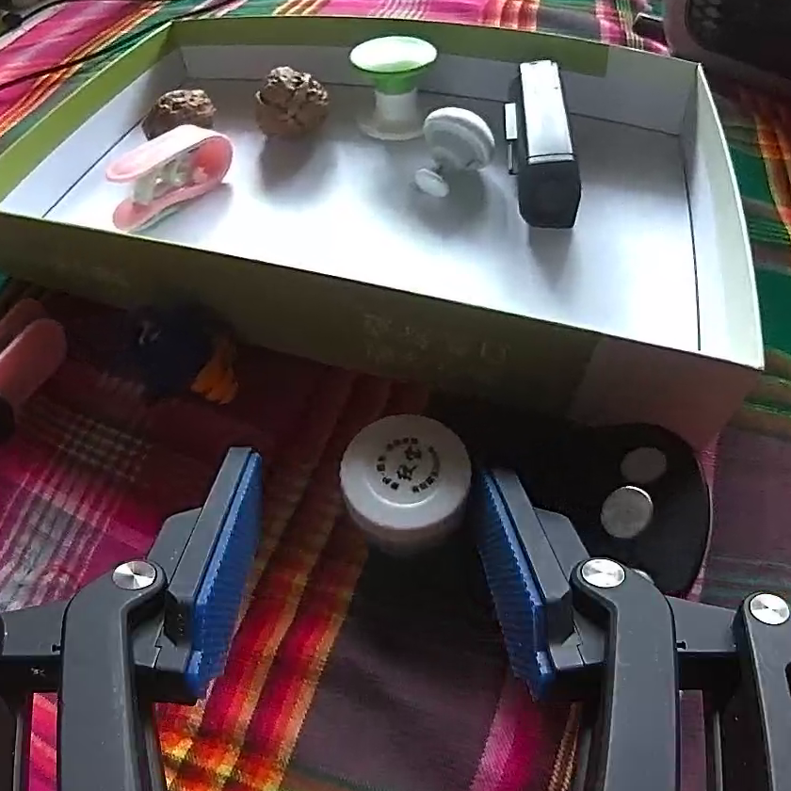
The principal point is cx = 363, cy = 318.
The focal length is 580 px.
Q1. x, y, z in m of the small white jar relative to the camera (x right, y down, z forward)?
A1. (0.008, 0.030, 0.104)

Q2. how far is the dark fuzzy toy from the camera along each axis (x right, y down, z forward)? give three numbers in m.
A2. (-0.044, 0.008, 0.139)

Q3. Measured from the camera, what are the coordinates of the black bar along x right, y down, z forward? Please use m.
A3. (0.055, -0.052, 0.162)

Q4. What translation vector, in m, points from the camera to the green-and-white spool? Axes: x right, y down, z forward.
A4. (0.011, -0.085, 0.202)

